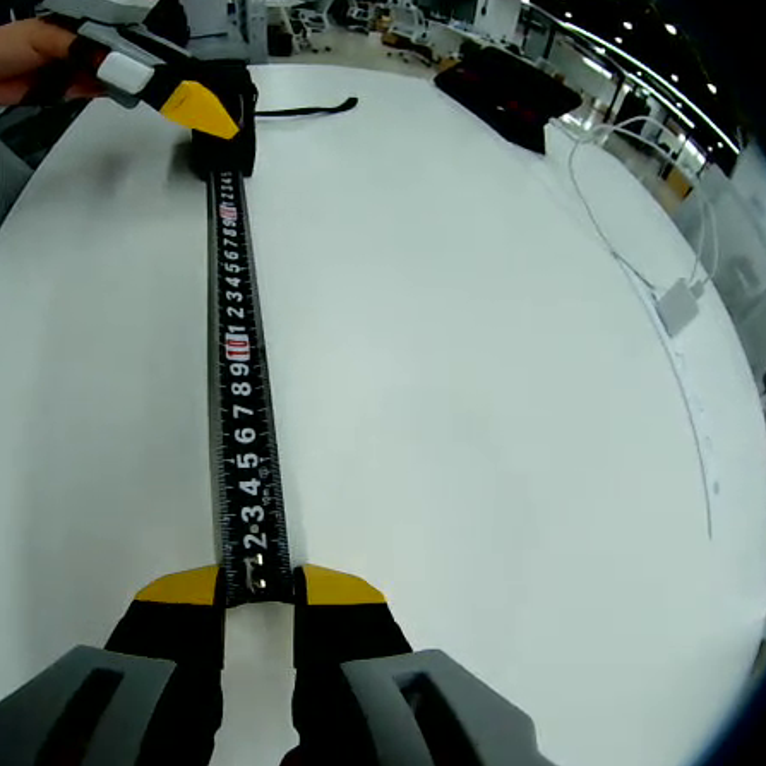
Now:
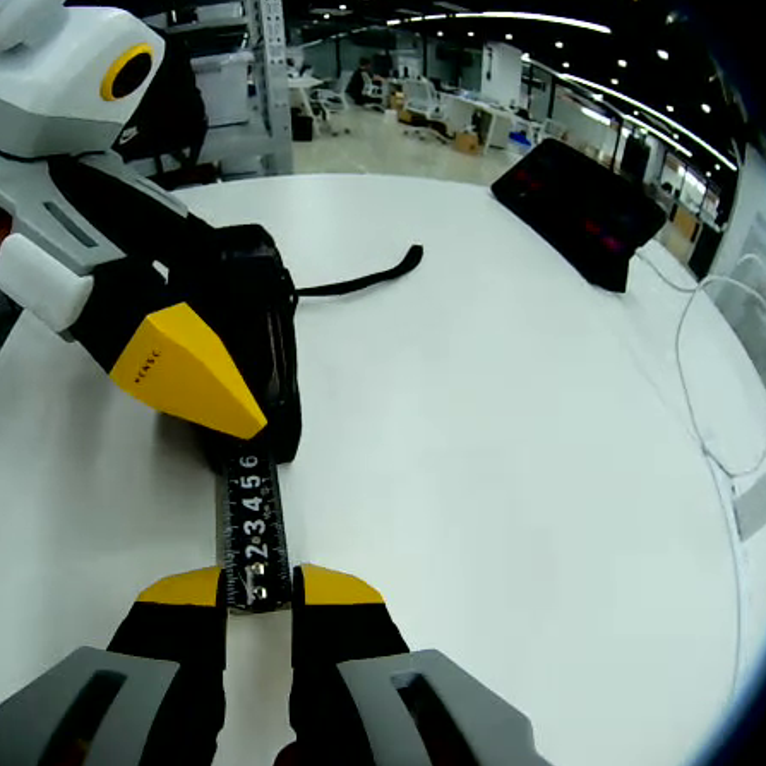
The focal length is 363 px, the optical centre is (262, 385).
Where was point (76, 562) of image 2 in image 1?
[113, 239]
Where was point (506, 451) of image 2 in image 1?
[408, 188]
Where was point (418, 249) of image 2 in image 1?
[355, 99]
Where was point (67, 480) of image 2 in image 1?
[107, 206]
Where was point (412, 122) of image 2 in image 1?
[396, 45]
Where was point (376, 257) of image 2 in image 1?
[321, 102]
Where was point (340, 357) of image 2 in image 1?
[293, 143]
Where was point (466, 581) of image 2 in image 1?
[380, 236]
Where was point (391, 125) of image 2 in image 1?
[375, 46]
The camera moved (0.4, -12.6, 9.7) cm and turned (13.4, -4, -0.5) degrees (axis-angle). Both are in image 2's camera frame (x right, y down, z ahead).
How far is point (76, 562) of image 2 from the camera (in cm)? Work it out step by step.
In image 1: (113, 239)
Lens distortion: too large to triangulate
Depth by eye ≈ 13.7 cm
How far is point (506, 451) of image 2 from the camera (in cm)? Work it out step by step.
In image 1: (408, 188)
Lens distortion: too large to triangulate
Depth by eye ≈ 15.4 cm
